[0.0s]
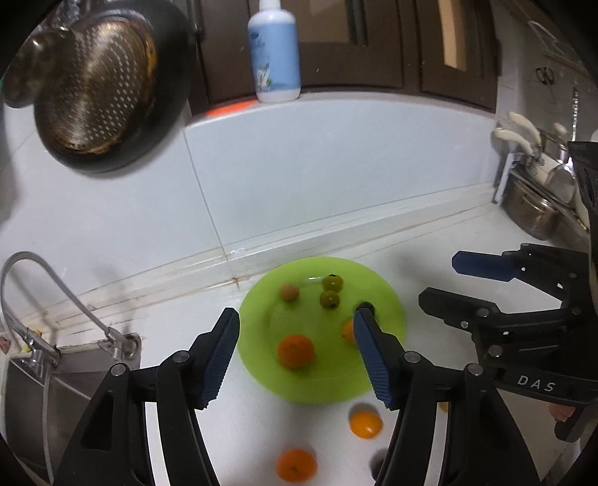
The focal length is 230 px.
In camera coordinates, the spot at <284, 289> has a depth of 31 cm.
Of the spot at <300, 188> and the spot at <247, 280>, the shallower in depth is the spot at <300, 188>.
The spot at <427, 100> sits 30 cm from the camera.
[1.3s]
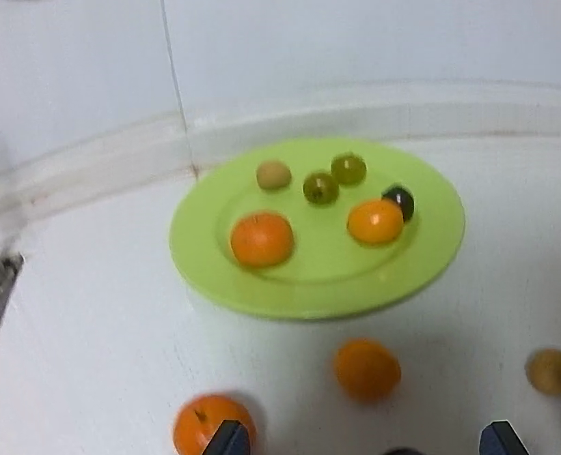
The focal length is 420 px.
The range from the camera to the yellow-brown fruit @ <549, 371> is 18 cm.
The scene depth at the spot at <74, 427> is 21 cm.
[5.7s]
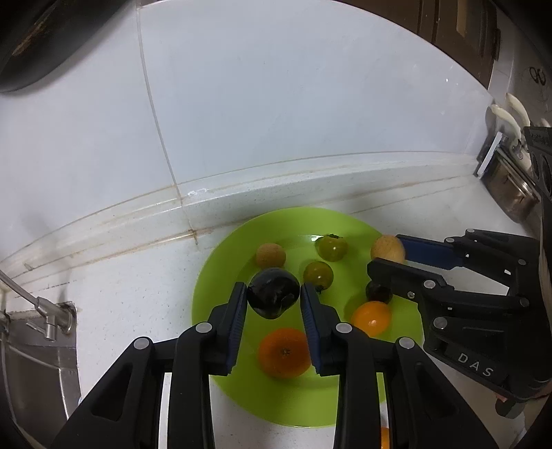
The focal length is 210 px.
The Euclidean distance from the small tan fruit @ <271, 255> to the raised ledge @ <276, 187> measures 8 cm.
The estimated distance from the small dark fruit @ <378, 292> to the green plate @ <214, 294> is 15 cm.
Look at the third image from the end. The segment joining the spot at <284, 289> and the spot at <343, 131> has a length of 23 cm.
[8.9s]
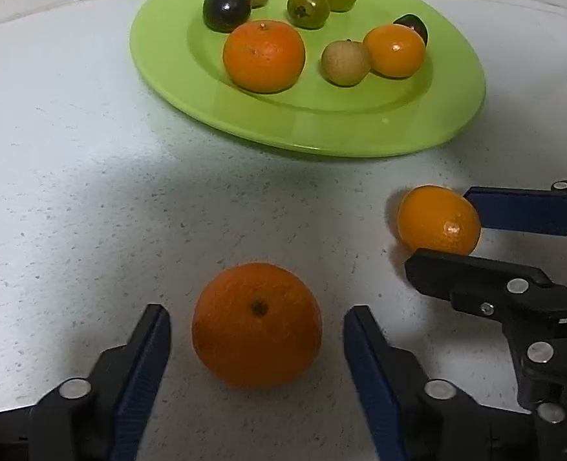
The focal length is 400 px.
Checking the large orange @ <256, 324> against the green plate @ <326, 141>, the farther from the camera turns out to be the green plate.
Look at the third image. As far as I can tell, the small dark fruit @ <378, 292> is 17 cm from the camera.
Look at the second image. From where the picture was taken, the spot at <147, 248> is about 33 cm away.
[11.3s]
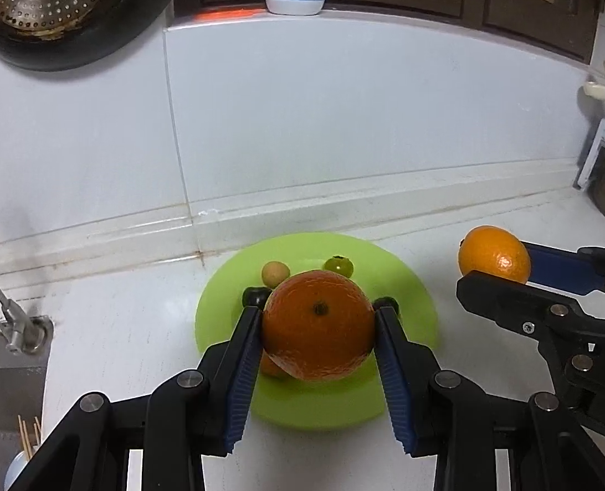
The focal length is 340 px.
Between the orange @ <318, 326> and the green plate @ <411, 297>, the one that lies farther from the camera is the green plate.
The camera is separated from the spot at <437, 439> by 6 cm.
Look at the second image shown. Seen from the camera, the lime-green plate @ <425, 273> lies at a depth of 25 cm.
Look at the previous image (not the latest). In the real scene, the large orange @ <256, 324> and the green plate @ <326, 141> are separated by 9 cm, point to point.
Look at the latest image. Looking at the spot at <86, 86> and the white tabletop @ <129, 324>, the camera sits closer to the spot at <86, 86>.
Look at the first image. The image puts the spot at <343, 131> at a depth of 28 cm.
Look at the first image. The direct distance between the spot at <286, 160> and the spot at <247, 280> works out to 20 cm.
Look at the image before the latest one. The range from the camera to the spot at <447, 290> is 13 cm.
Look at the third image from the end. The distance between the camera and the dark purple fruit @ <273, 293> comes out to 11 cm.
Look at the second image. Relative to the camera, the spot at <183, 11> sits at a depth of 34 cm.
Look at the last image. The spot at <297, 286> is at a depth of 11 cm.
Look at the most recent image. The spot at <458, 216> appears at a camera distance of 44 cm.
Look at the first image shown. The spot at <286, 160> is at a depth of 28 cm.
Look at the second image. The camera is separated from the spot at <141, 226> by 36 cm.
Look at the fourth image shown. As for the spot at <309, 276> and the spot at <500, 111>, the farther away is the spot at <500, 111>.
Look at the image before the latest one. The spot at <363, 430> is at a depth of 12 cm.
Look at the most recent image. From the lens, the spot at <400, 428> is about 7 cm away.
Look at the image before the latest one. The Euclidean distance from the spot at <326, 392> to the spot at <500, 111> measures 21 cm.
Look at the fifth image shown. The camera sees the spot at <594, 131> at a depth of 47 cm.
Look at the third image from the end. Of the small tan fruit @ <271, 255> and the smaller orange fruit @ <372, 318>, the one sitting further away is the small tan fruit.
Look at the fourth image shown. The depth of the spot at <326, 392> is 13 cm.
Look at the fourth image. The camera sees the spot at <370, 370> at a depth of 9 cm.
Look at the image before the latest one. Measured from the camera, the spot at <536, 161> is 21 cm away.
